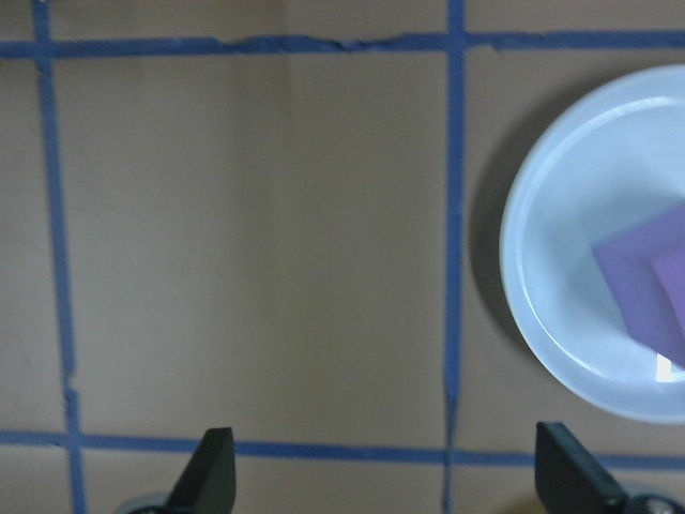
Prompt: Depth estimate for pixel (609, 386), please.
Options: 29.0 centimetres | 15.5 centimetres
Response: 29.0 centimetres

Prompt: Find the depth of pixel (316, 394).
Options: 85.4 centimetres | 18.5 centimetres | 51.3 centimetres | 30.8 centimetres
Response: 30.8 centimetres

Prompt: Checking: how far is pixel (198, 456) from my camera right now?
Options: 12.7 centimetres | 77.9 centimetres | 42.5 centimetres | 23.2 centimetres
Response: 12.7 centimetres

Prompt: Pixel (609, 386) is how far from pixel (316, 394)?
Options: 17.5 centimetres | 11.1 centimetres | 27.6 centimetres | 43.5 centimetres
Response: 17.5 centimetres

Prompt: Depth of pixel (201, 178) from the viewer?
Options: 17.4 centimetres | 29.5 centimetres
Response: 29.5 centimetres

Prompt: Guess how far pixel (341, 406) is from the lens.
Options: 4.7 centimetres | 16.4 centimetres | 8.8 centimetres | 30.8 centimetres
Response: 30.8 centimetres

